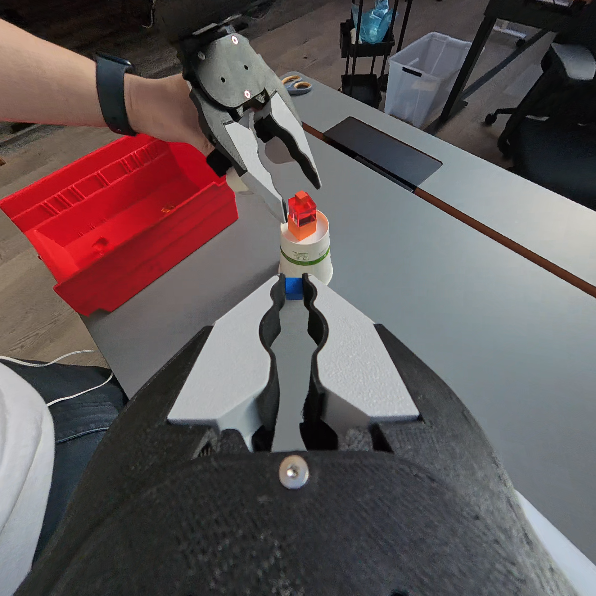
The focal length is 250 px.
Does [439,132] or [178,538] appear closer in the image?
[178,538]

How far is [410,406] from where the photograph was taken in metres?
0.07

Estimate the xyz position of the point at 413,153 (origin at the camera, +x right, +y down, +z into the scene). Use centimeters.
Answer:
(24.6, -30.7, 53.1)

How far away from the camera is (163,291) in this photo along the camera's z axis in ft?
1.34

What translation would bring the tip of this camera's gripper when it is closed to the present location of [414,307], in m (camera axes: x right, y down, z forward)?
(0.177, 0.028, 0.223)

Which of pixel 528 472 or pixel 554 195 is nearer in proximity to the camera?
pixel 528 472

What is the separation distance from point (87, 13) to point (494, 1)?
15.052ft

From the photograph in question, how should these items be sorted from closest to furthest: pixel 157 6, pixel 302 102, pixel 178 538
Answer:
1. pixel 178 538
2. pixel 157 6
3. pixel 302 102

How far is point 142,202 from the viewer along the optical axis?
497mm

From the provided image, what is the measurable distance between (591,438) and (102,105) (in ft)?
2.09

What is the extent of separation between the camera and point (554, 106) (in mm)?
978

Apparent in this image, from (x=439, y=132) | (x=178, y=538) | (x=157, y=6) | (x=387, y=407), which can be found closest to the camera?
(x=178, y=538)

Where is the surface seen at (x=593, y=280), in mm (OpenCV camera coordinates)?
(451, -26, 382)

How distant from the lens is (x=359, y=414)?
0.213 feet

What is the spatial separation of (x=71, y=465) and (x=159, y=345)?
0.16m

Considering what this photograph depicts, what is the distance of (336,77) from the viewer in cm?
215.8

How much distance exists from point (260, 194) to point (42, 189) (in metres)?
0.39

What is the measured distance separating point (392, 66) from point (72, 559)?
7.588 ft

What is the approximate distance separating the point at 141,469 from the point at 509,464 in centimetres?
39.0

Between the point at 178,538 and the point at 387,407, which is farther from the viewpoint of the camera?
the point at 387,407

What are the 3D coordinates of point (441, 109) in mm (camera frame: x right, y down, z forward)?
(1065, -1399, 1852)

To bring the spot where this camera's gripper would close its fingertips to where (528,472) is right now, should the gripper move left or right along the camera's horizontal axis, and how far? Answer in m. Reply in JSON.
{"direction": "right", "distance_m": 0.260}

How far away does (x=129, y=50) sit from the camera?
2568 millimetres

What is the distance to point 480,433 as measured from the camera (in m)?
0.06

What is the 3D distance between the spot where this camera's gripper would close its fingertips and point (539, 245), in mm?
486

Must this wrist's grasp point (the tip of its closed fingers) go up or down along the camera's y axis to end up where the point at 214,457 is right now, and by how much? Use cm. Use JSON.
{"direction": "down", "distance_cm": 4.7}

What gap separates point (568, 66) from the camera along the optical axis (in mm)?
711
